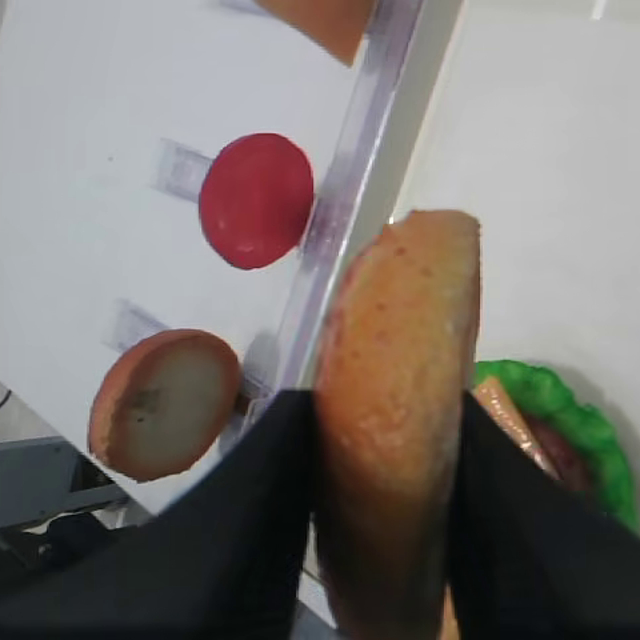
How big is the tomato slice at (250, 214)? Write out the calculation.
True size: about 8.0 cm
Opposite edges: (232, 266), (279, 135)
Size in pixels = sqrt((279 - 232)^2 + (266 - 135)^2) = 139 px
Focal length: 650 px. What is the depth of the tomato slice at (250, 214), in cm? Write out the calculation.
Depth = focal length * true size / size in pixels = 650 * 8.0 / 139 = 37.4 cm
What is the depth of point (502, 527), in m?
0.07
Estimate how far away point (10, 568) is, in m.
0.54
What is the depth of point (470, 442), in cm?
9.7
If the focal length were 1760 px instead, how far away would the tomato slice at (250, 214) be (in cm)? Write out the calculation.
Depth = focal length * true size / size in pixels = 1760 * 8.0 / 139 = 101.3 cm
